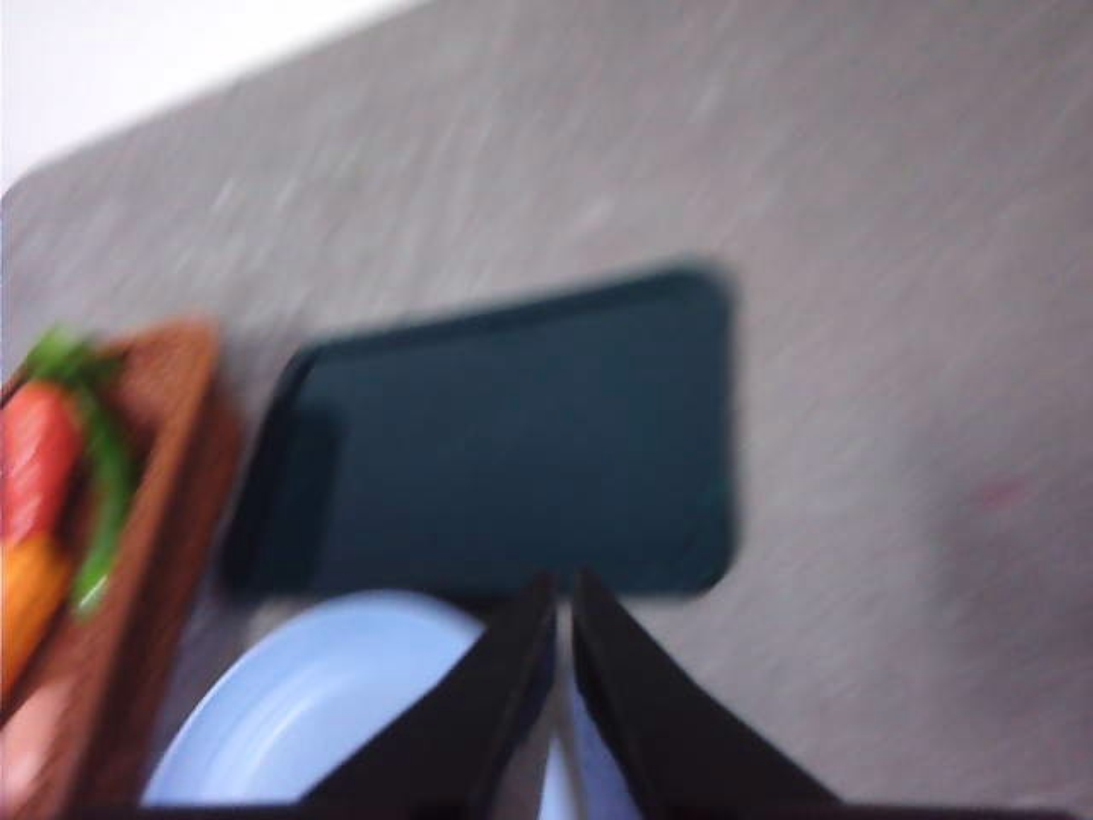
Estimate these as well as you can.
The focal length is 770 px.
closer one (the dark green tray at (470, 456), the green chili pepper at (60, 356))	The dark green tray
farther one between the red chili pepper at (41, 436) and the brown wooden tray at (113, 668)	The red chili pepper
